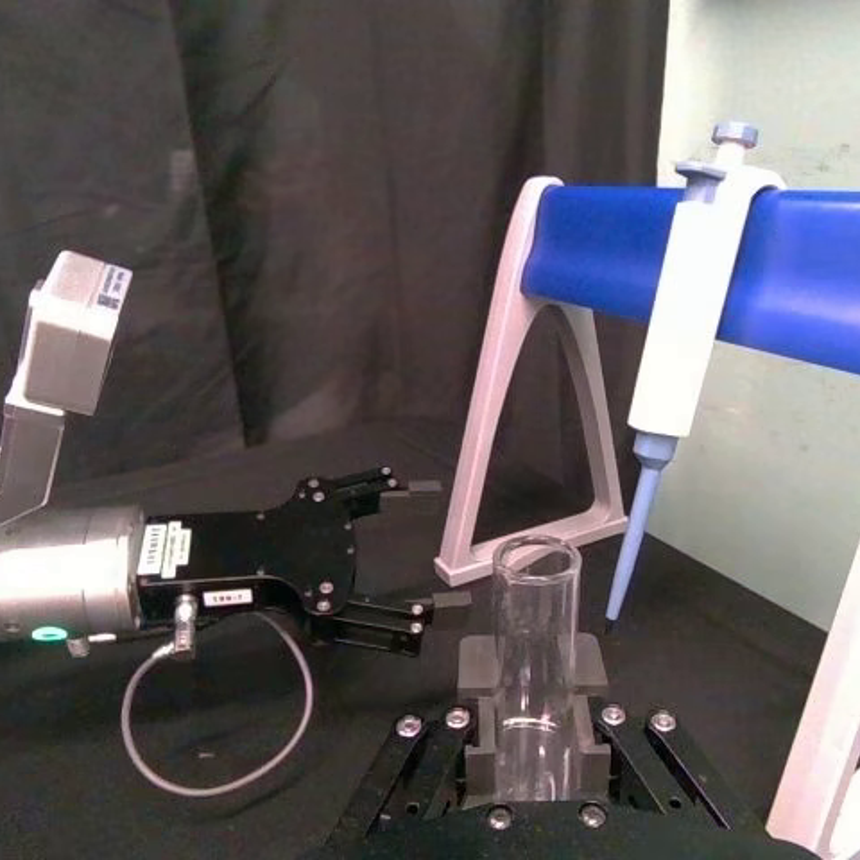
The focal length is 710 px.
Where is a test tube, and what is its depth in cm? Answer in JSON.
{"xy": [534, 565], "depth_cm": 14.2}
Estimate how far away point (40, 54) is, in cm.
55.0
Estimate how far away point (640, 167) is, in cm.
78.3
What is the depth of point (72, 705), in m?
0.394
